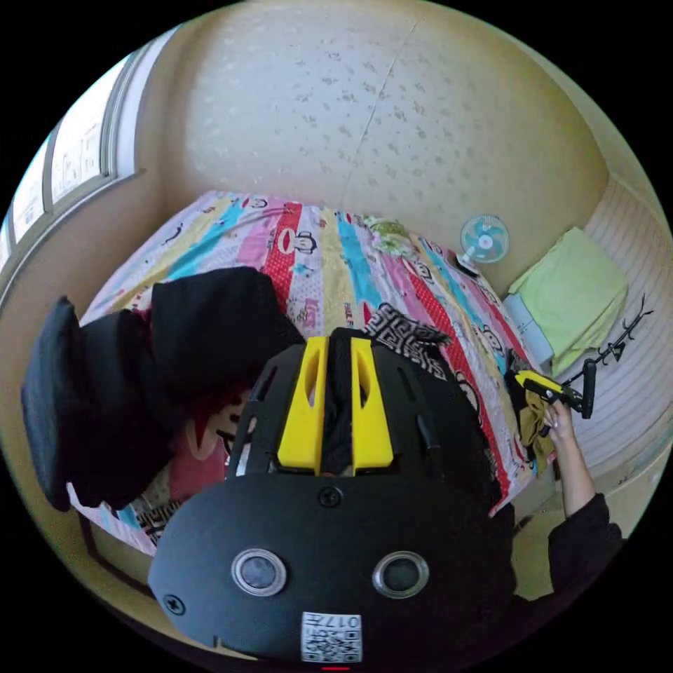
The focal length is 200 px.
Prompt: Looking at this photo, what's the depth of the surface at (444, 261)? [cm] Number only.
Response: 120.0

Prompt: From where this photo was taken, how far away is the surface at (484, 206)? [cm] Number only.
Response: 107.1

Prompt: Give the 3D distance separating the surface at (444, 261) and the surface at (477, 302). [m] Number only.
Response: 0.395

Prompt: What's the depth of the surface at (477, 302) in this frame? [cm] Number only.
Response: 99.2

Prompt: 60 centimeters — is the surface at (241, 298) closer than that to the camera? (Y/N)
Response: Y.

